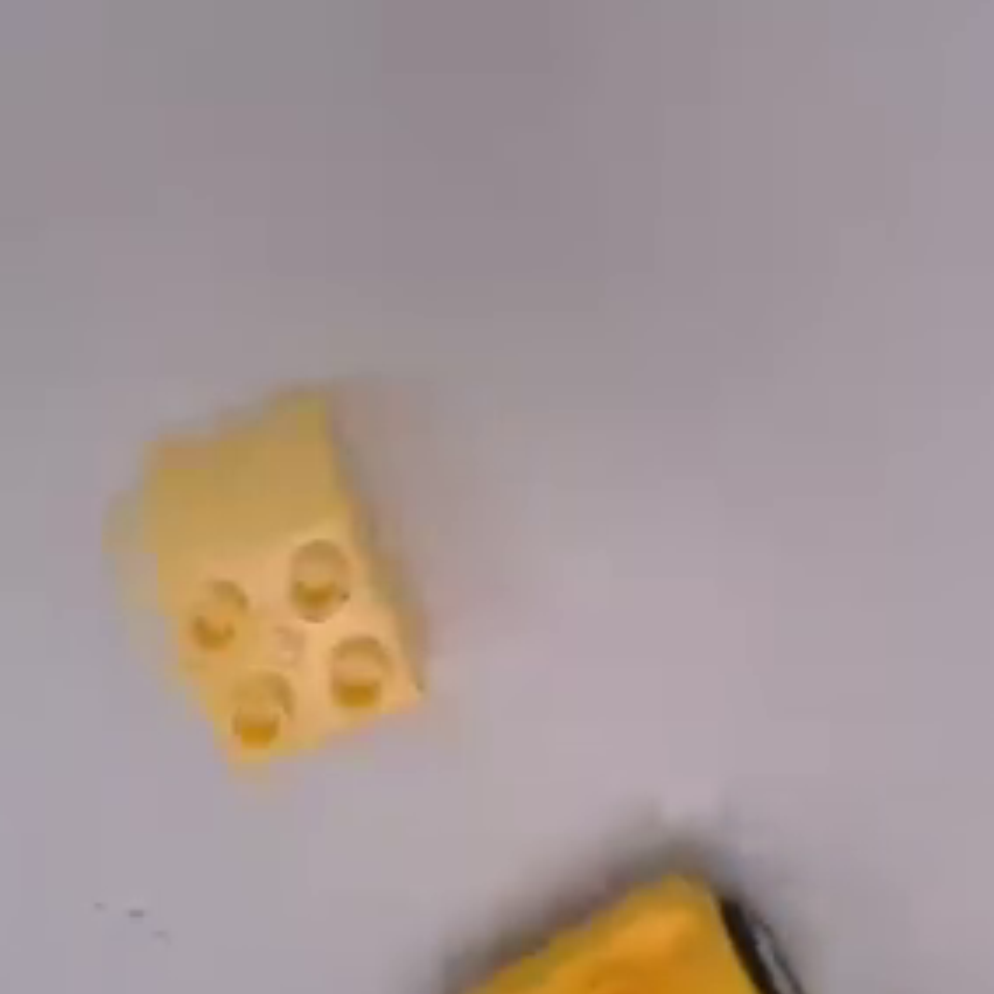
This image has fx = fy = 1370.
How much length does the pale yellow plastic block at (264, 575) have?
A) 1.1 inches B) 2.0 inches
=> B
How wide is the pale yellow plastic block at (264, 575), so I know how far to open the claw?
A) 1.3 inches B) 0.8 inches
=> A
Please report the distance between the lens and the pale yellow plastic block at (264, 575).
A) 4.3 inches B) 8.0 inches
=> B
